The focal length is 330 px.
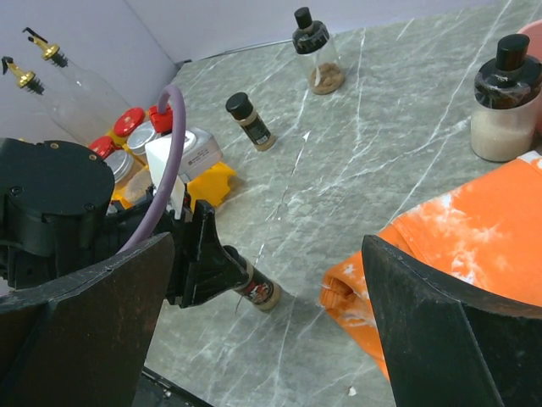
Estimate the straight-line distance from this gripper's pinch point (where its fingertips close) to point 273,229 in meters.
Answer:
0.344

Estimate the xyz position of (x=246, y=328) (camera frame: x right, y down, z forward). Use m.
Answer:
(-0.040, 0.163, 0.427)

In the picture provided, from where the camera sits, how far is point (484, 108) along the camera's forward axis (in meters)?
0.351

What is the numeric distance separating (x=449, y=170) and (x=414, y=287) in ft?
1.254

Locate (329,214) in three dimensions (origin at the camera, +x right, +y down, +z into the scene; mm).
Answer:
(72, 18, 465)

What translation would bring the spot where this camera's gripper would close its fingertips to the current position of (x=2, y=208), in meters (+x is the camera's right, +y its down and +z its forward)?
(-0.147, -0.015, 0.033)

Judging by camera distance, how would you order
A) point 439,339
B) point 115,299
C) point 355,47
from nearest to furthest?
1. point 439,339
2. point 115,299
3. point 355,47

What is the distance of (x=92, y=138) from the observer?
2.116 ft

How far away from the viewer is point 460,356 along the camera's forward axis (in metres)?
0.068

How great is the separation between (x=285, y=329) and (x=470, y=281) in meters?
0.211

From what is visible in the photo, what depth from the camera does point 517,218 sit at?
1.037ft

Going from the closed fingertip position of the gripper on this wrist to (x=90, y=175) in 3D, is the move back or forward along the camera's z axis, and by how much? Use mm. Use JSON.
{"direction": "forward", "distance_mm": 55}

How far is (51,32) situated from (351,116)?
2.225 ft

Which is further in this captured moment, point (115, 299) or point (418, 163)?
point (418, 163)

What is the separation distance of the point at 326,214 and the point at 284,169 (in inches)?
4.85

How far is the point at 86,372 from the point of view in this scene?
0.085 metres

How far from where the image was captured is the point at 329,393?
34.6 centimetres

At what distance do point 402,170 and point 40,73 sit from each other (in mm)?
764

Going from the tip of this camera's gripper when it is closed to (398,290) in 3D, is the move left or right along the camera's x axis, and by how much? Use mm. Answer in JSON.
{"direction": "right", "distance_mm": 43}

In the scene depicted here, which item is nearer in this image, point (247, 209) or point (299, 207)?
point (299, 207)

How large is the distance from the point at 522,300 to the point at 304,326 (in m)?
0.221

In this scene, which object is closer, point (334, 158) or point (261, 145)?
point (334, 158)

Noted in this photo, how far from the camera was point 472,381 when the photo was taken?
0.066 metres

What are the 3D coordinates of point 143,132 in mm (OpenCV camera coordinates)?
(-203, -105, 504)

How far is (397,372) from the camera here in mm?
105

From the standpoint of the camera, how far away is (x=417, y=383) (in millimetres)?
90

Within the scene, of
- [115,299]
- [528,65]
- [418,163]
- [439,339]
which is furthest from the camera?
[418,163]
